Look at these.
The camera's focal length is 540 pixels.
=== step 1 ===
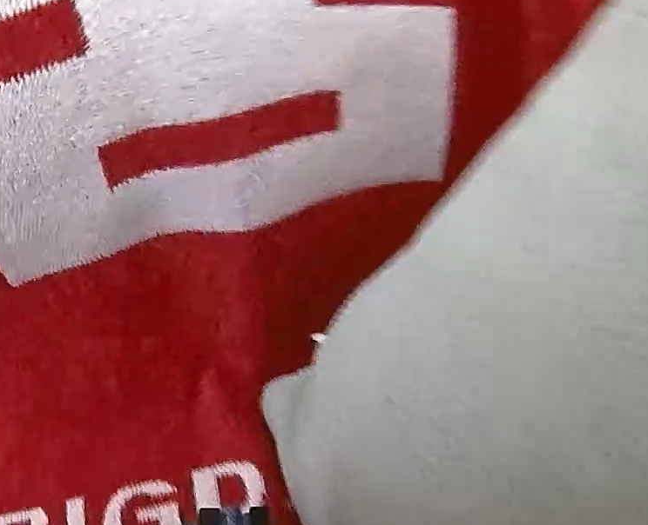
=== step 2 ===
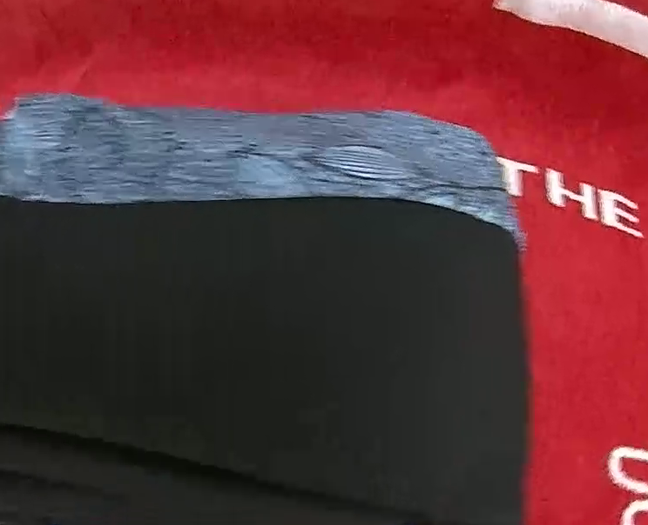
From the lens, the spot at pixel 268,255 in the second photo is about 17.3 centimetres away.
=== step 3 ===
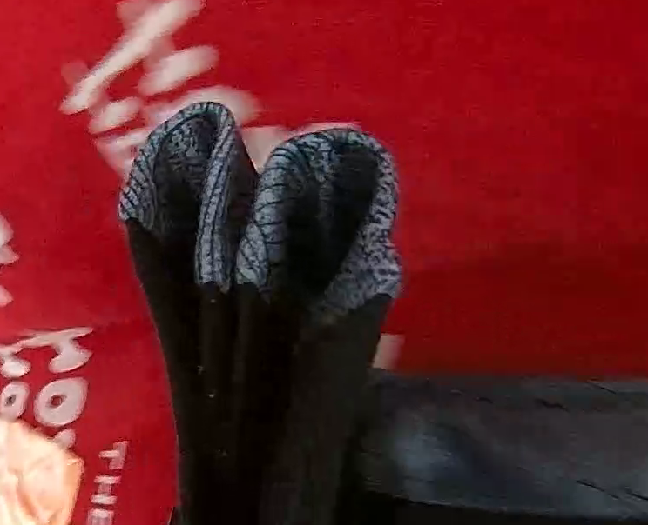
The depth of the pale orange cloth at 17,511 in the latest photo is 60.2 centimetres.
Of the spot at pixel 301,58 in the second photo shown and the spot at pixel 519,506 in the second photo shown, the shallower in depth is the spot at pixel 519,506 in the second photo shown.
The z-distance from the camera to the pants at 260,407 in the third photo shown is 9.2 centimetres.
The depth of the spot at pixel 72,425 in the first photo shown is 19.8 centimetres.
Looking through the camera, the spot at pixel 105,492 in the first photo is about 18.7 centimetres away.
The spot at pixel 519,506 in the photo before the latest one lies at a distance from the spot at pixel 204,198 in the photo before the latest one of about 14.4 centimetres.
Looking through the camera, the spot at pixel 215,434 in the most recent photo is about 9.0 centimetres away.
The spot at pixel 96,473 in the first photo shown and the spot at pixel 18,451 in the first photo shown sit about 3.9 centimetres from each other.
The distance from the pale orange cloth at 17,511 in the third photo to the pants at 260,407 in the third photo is 73.1 centimetres.
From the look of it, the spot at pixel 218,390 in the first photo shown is 21.1 centimetres from the camera.
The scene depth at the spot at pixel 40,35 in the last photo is 25.0 centimetres.
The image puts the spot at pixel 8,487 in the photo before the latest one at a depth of 14.1 centimetres.
